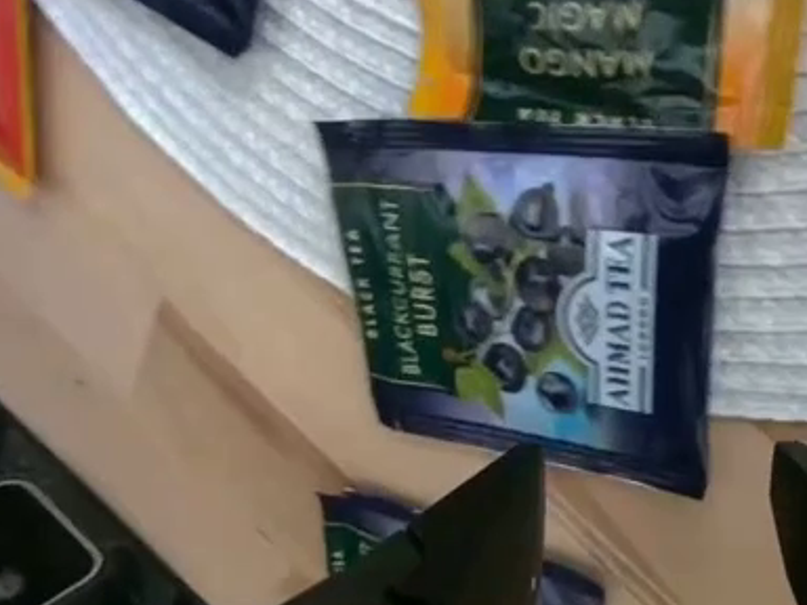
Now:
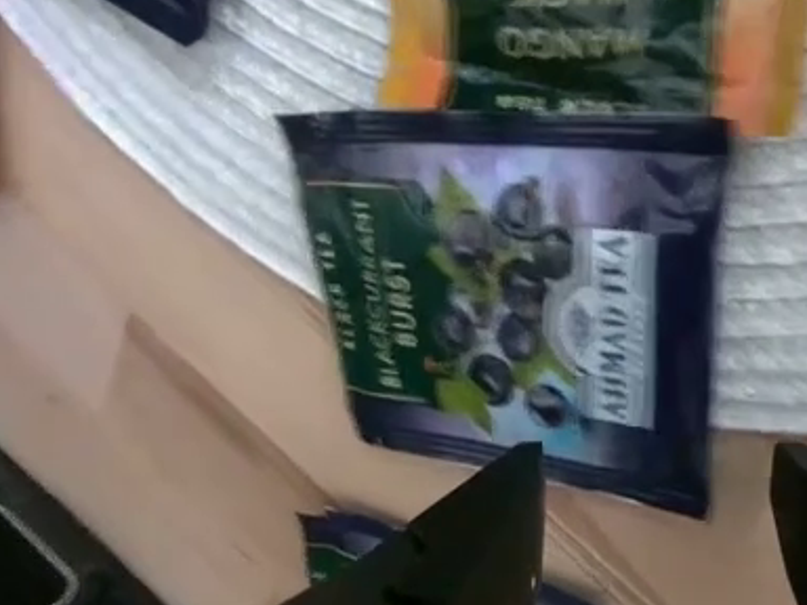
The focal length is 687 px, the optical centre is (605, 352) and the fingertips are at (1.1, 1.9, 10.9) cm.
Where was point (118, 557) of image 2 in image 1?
[141, 535]
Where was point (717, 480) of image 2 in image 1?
[713, 463]
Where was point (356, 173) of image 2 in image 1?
[385, 176]
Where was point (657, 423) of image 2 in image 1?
[656, 409]
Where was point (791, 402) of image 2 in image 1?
[780, 391]
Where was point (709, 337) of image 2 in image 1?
[707, 331]
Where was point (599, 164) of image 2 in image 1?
[609, 172]
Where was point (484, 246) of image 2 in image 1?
[502, 245]
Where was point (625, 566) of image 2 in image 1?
[626, 545]
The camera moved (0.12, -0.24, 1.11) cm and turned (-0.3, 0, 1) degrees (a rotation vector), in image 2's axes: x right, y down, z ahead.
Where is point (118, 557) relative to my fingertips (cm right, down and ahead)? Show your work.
Match in image 1: (141, 535)
Lens distortion: small
Corrected for the turn = (141, 535) rotated by (0.3, 0, -1) degrees = (145, 539)
Shift in x = 145 - 118 = 27 px
Pixels from centre = 145 - 605 = -460 px
Depth = (focal length * move right - pixels from centre * move ahead) / shift = (687 * 0.12 - (-460) * 1.11) / 27 = (82.44 - (-510.6)) / 27 = 593.04 / 27 = 22.0 cm
Right of the camera: about -15.8 cm
Down from the camera: about 6.7 cm
Offset = (right, down, depth) - fingertips = (-15.8, 6.7, 22.0) - (1.1, 1.9, 10.9) = (-16.9, 4.8, 11.1) cm
Would closing now pinch that exact spot? no
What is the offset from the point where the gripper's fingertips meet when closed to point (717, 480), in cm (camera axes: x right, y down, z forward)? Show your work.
Match in image 1: (713, 463)
Lens distortion: small
Corrected for the turn = (713, 463) rotated by (0.3, 0, -1) degrees = (715, 457)
Shift in y = 457 - 480 = -23 px
Pixels from centre = 457 - 352 = 105 px
Depth = (focal length * move down - pixels from centre * move ahead) / shift = (687 * (-0.24) - 105 * 1.11) / (-23) = (-164.88 - 116.55) / (-23) = -281.43 / (-23) = 12.2 cm
Right of the camera = (x - centre x) * depth / focal length = (717 - 605) * 12.2 / 687 = 2.0 cm
Down from the camera = (y - centre y) * depth / focal length = (480 - 352) * 12.2 / 687 = 2.3 cm
Offset = (right, down, depth) - fingertips = (2.0, 2.3, 12.2) - (1.1, 1.9, 10.9) = (0.9, 0.4, 1.3) cm
Would closing now pinch that exact spot? maybe
